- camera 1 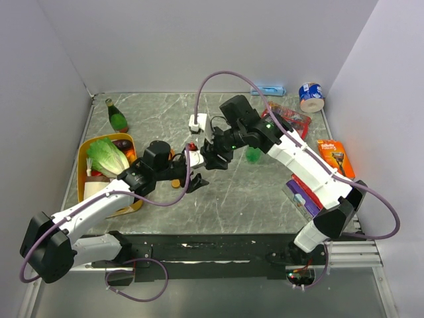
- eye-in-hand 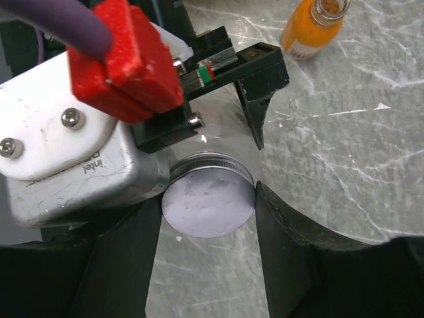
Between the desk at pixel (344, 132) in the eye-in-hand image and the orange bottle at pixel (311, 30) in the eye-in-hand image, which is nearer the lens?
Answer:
orange bottle
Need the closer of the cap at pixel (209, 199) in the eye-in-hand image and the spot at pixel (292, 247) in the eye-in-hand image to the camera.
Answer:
spot at pixel (292, 247) in the eye-in-hand image
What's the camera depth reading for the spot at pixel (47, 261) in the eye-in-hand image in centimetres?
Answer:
4.9
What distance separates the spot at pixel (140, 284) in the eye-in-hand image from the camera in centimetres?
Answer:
10.5
